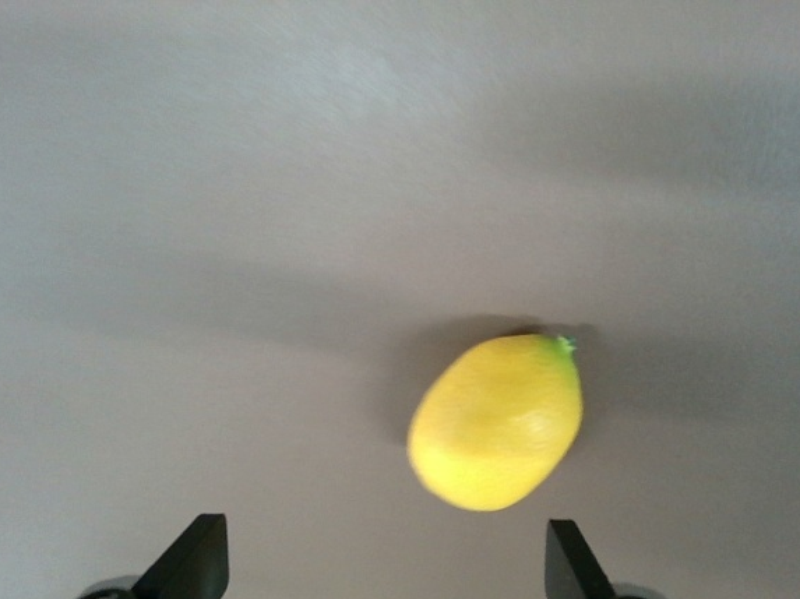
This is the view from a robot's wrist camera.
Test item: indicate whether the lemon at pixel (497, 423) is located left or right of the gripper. That's right.
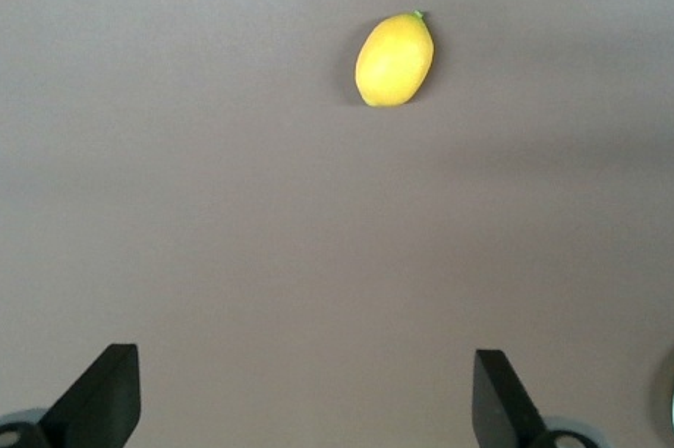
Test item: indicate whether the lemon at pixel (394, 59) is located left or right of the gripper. That's right.
